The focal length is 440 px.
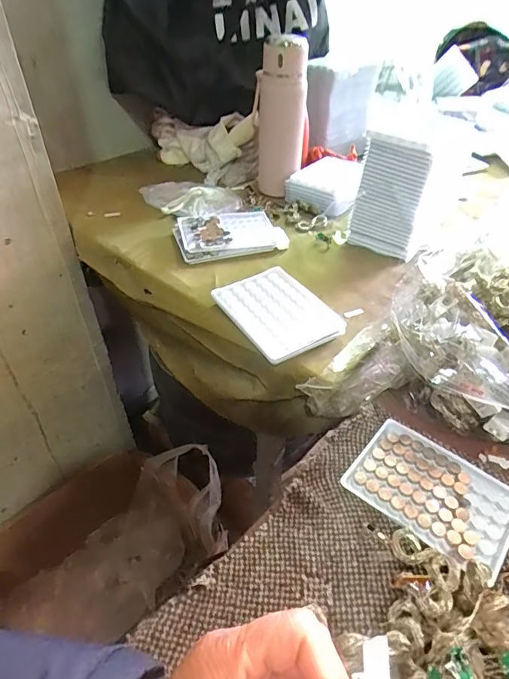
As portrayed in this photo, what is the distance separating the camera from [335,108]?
2.833 ft

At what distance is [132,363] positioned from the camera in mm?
1205

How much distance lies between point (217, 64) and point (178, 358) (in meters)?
0.572

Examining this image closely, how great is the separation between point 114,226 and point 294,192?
11.70 inches

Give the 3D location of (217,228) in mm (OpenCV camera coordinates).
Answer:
(-52, -158, 634)

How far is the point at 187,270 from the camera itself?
0.587 meters

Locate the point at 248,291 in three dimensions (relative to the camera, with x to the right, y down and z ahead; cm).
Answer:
(-0.7, -5.6, 52.0)

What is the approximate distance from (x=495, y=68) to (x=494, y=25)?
5.56 inches

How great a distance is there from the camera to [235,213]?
0.702m

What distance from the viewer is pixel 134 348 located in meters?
1.160

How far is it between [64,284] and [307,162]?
48.3 cm

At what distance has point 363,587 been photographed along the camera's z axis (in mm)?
327

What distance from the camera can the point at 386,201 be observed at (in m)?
0.603

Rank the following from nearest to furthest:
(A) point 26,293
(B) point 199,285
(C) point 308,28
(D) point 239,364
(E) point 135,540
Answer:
(D) point 239,364 → (B) point 199,285 → (A) point 26,293 → (C) point 308,28 → (E) point 135,540

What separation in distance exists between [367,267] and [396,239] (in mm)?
56

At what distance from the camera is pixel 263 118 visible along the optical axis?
0.736m

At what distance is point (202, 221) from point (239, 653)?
22.69 inches

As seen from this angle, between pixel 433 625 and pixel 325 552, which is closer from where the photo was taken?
pixel 433 625

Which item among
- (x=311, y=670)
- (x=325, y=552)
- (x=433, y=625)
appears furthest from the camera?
(x=325, y=552)

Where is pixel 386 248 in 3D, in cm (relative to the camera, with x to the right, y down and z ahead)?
(18.4, -12.8, 62.0)

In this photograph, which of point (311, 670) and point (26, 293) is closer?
point (311, 670)

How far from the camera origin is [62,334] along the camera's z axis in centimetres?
73.0

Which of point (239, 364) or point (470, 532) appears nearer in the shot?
point (470, 532)
